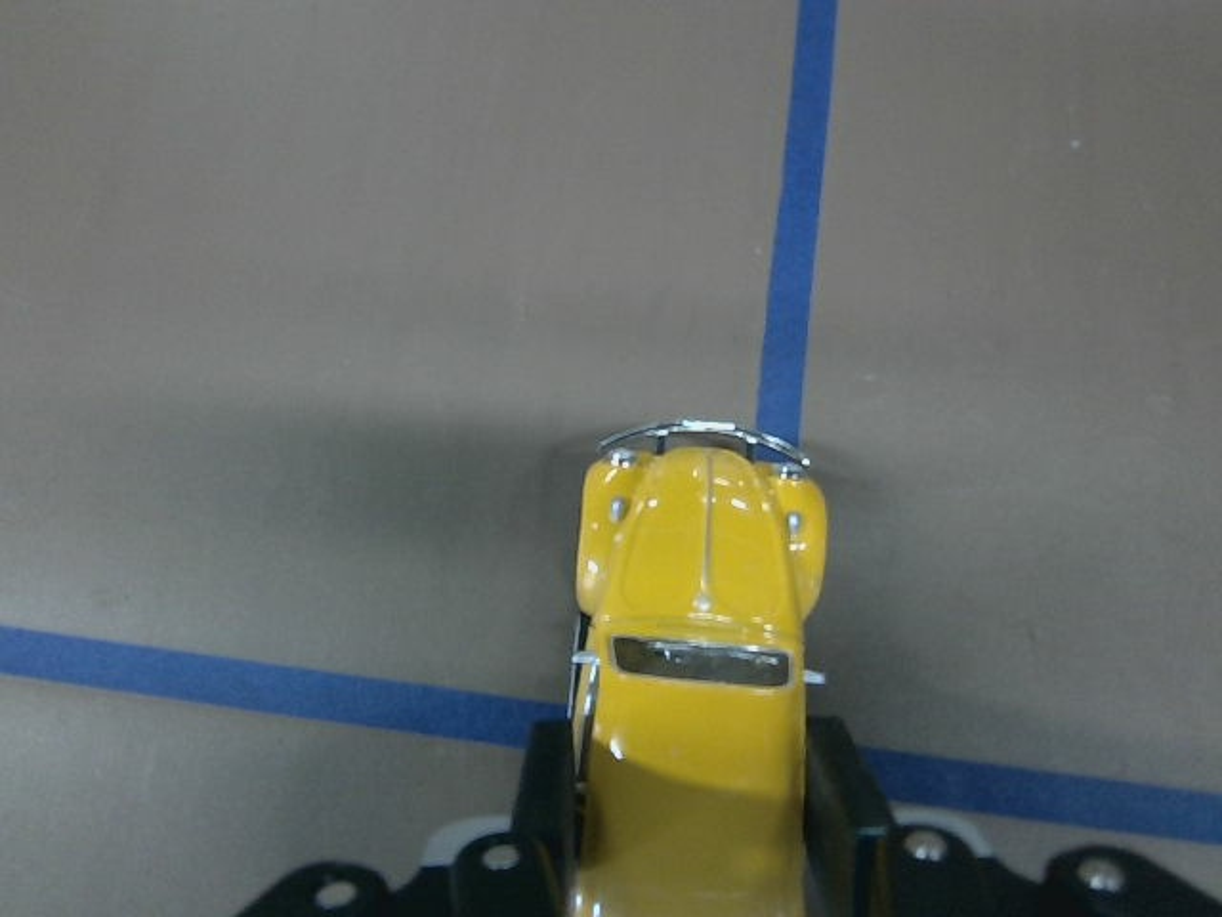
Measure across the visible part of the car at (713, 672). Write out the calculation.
Actual size ≈ 3.9 cm
Endpoints: (573, 665), (802, 678)
Size in pixels = sqrt((802 - 573)^2 + (678 - 665)^2) = 229 px
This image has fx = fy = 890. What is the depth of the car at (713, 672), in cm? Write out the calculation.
Depth = focal length * actual size / size in pixels = 890 * 3.9 / 229 = 15.2 cm
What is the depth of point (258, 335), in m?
0.215
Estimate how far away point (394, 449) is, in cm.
20.7
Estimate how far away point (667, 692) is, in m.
0.142
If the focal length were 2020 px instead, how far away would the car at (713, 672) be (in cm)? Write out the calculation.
Depth = focal length * actual size / size in pixels = 2020 * 3.9 / 229 = 34.4 cm
